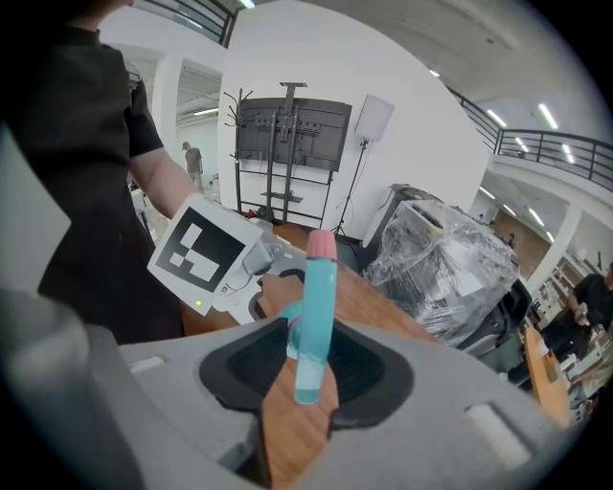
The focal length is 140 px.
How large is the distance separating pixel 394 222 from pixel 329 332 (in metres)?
0.743

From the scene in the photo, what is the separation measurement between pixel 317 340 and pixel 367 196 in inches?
67.36

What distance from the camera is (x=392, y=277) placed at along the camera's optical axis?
1.672 ft

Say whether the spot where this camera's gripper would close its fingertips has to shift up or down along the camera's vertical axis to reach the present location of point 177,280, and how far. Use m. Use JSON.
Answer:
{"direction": "up", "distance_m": 0.026}

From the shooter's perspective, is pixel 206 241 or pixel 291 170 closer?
pixel 206 241

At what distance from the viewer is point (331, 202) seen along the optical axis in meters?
1.634

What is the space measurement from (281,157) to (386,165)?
3.613 ft

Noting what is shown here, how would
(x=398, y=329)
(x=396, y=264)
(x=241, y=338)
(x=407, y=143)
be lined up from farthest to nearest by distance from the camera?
(x=407, y=143) → (x=396, y=264) → (x=398, y=329) → (x=241, y=338)

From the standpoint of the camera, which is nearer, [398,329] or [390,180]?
[398,329]

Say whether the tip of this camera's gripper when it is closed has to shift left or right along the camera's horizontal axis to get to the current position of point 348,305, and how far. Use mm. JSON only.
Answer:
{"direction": "right", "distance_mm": 133}

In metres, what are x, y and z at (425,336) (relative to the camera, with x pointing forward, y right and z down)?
(0.352, 0.388, 0.300)

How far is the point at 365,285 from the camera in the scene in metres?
0.511

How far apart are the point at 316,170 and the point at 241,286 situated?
1580 mm

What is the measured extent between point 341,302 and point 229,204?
225.9 centimetres

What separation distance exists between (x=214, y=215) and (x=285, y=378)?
0.346m

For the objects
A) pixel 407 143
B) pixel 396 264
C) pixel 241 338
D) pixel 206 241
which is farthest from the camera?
pixel 407 143

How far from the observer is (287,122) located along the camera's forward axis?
109.7cm

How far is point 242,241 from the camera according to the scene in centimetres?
10.6

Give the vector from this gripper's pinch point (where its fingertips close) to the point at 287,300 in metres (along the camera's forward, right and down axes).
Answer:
(0.309, -0.055, 0.110)

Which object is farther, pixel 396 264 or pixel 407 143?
pixel 407 143

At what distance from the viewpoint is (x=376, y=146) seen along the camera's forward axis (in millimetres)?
1225

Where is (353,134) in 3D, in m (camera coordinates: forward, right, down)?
(1.191, 0.451, -1.107)

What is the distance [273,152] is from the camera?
126.2 cm

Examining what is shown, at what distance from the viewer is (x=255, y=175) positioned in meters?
1.630

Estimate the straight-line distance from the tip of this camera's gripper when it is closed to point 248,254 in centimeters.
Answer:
6.3

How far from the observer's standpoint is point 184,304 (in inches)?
12.64

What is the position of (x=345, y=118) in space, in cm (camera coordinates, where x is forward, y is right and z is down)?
(108.4, 35.0, -121.2)
